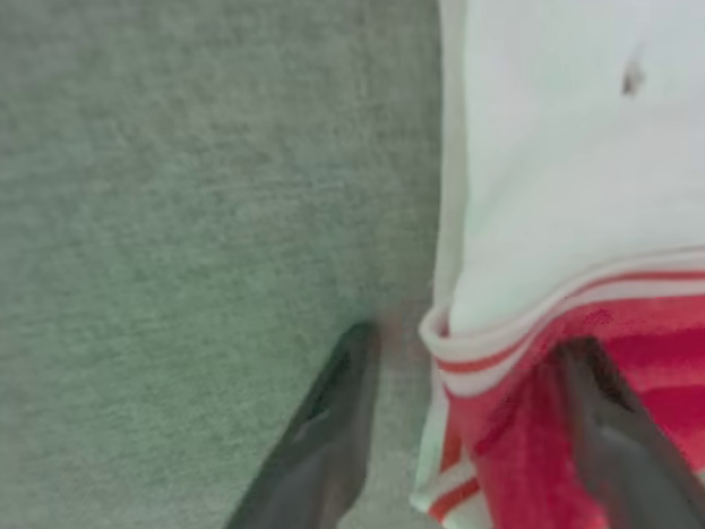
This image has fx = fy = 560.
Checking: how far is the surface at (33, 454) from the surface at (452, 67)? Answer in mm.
95 millimeters
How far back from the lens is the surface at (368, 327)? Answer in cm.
10 centimeters
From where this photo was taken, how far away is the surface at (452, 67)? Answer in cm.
7 centimeters
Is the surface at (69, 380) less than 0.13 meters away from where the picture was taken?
Yes
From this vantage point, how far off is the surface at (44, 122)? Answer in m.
0.08 meters
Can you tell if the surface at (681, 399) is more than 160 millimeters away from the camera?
No
